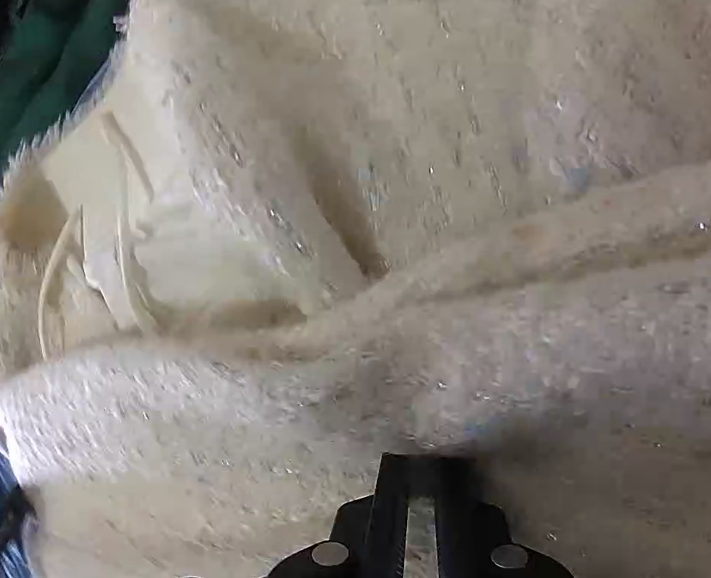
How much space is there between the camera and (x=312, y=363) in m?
0.096

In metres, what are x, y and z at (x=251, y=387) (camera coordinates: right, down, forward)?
(-0.024, 0.021, 0.102)

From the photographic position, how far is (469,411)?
82mm

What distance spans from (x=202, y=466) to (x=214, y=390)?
27 mm

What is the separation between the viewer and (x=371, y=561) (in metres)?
0.067

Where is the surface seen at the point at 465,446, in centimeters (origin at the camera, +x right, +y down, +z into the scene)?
(2.1, 3.0, 8.4)

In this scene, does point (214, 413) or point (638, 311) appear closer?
point (638, 311)

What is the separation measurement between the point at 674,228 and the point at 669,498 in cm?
5.0

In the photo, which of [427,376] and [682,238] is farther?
[427,376]

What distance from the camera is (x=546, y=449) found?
0.079m

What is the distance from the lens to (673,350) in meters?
0.063

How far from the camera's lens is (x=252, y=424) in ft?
0.344

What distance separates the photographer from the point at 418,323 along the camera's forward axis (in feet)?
0.282

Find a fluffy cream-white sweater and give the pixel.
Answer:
(467, 192)

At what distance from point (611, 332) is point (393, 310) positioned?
40mm

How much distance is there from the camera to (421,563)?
3.33 inches
